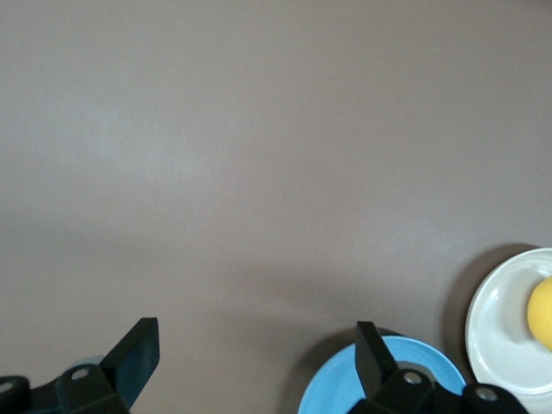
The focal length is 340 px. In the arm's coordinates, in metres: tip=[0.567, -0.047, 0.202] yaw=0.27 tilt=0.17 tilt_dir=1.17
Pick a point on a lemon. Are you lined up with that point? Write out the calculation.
Lemon: pixel (539, 308)
Spot straight below the gripper: (250, 276)
Error right in the image ≈ 0.315 m
Error up in the image ≈ -0.040 m
Image right, in the arm's axes = (cos(yaw), sin(yaw)) = (cos(0.27), sin(0.27)) = (0.964, 0.267)
Image up, in the arm's axes = (-sin(yaw), cos(yaw)) = (-0.267, 0.964)
Move = error right · image right + error up · image up = 0.315 · (0.964, 0.267) + (-0.040) · (-0.267, 0.964) = (0.314, 0.046) m
New position = tip + move = (0.567, -0.047) + (0.314, 0.046) = (0.881, -0.001) m
Length of the move = √(0.314² + 0.046²) = 0.317 m
Lined up (within 0.02 m)? 0.317 ≥ 0.02, so no
